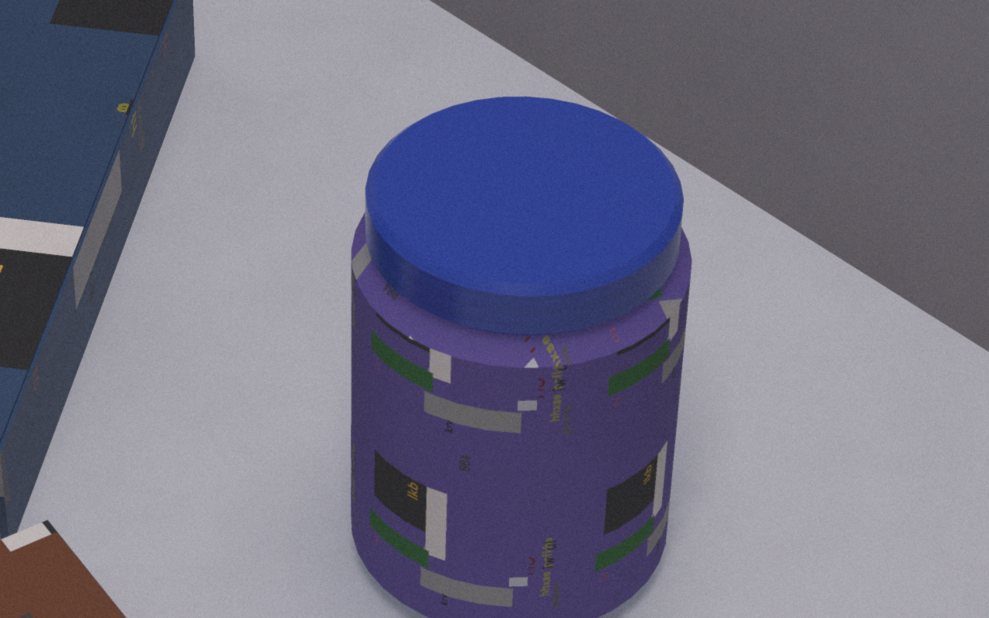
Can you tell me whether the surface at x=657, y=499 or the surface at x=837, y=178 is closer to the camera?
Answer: Out of the surface at x=657, y=499 and the surface at x=837, y=178, closest to the camera is the surface at x=657, y=499.
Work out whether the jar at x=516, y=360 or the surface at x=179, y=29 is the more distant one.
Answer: Between the jar at x=516, y=360 and the surface at x=179, y=29, the more distant from the lens is the surface at x=179, y=29.
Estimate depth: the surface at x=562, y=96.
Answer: Relative to the camera, the surface at x=562, y=96 sits at a depth of 92.2 centimeters.
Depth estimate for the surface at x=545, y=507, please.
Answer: The range from the camera to the surface at x=545, y=507 is 72.2 centimeters.
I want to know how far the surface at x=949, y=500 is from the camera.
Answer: The surface at x=949, y=500 lies at roughly 79.7 centimeters from the camera.
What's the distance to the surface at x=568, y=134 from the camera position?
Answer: Looking through the camera, the surface at x=568, y=134 is about 72.5 centimeters away.
